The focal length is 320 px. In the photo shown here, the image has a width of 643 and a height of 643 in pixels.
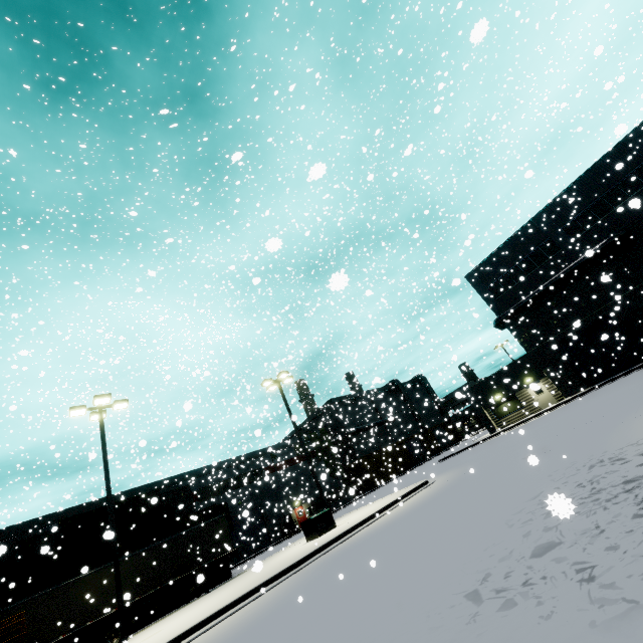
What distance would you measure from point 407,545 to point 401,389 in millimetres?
63201

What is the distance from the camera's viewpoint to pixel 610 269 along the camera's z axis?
2669 cm

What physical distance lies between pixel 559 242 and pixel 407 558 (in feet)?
106

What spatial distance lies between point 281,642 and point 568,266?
3317 centimetres

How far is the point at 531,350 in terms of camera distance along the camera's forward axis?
101ft

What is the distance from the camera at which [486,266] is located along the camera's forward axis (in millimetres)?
33969

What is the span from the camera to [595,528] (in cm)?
396

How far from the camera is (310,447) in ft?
162

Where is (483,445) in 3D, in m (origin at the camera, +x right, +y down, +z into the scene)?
(13.93, 10.65, 27.59)

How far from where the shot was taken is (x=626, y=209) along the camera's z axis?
26.0 m

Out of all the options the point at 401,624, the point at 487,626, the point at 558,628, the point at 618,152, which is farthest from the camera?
the point at 618,152

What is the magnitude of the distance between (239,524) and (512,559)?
41535 mm

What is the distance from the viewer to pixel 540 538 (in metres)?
4.48

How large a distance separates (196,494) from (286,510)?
11665 mm

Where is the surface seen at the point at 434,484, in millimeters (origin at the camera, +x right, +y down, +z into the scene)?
(6103, 8815, 17359)

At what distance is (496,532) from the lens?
550 cm

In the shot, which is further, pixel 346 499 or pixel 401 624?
pixel 346 499

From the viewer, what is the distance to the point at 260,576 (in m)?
13.5

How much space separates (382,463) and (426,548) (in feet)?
174

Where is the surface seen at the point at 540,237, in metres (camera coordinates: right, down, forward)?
(20.66, -7.93, 30.39)

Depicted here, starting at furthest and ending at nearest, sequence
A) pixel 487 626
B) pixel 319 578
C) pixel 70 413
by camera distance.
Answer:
1. pixel 70 413
2. pixel 319 578
3. pixel 487 626

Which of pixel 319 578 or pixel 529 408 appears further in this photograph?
pixel 529 408

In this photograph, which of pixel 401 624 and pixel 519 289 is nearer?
pixel 401 624
